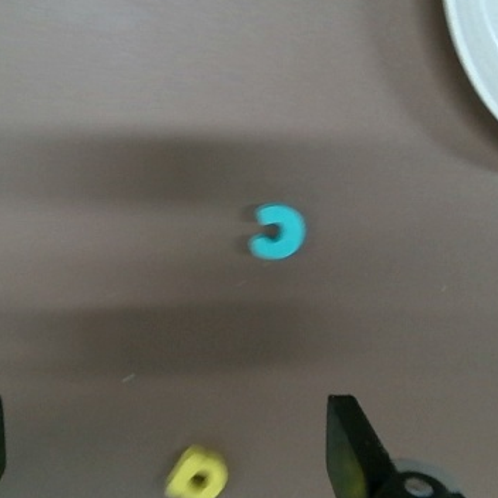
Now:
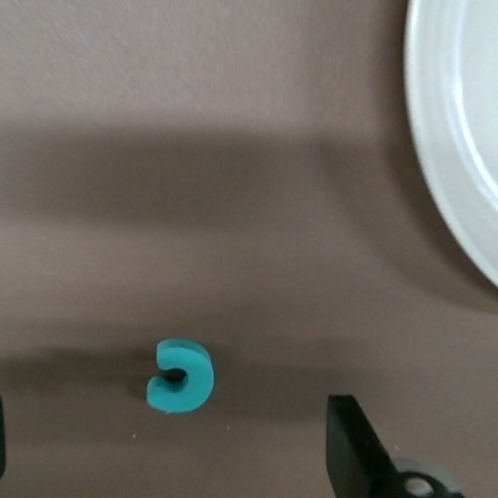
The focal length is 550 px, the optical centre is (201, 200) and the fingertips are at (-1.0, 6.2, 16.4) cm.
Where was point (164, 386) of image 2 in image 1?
[264, 238]
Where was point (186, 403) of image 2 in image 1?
[282, 249]
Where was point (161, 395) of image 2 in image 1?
[263, 244]
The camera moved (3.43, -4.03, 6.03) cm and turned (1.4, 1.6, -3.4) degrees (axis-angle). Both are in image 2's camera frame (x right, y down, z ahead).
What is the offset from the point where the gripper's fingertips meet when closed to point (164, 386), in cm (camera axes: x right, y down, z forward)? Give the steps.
In image 1: (264, 238)
Lens distortion: small
Corrected for the turn = (264, 238) rotated by (-1.4, -1.6, 3.4) degrees = (246, 255)
Shift in y = 255 - 386 = -131 px
Pixels from centre = 255 - 200 = 55 px
Depth = (focal length * move down - pixels from centre * move ahead) / shift = (550 * (-4.03) - 55 * 6.03) / (-131) = (-2216.5 - 331.65) / (-131) = -2548.15 / (-131) = 19.5 cm
Right of the camera = (x - centre x) * depth / focal length = (164 - 201) * 19.5 / 550 = -1.3 cm
Down from the camera = (y - centre y) * depth / focal length = (386 - 200) * 19.5 / 550 = 6.6 cm
Offset = (right, down, depth) - fingertips = (-1.3, 6.6, 19.5) - (-1.0, 6.2, 16.4) = (-0.3, 0.4, 3.1) cm
Would the fingertips close on that exact spot? no
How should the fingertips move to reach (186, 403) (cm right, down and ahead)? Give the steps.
In image 1: (282, 249)
Lens distortion: small
Corrected for the turn = (282, 249) rotated by (-1.4, -1.6, 3.4) degrees = (263, 267)
Shift in y = 267 - 403 = -136 px
Pixels from centre = 267 - 200 = 67 px
Depth = (focal length * move down - pixels from centre * move ahead) / shift = (550 * (-4.03) - 67 * 6.03) / (-136) = (-2216.5 - 404.01) / (-136) = -2620.51 / (-136) = 19.3 cm
Right of the camera = (x - centre x) * depth / focal length = (186 - 201) * 19.3 / 550 = -0.5 cm
Down from the camera = (y - centre y) * depth / focal length = (403 - 200) * 19.3 / 550 = 7.1 cm
Offset = (right, down, depth) - fingertips = (-0.5, 7.1, 19.3) - (-1.0, 6.2, 16.4) = (0.5, 0.9, 2.9) cm
Would the fingertips close on that exact spot? no
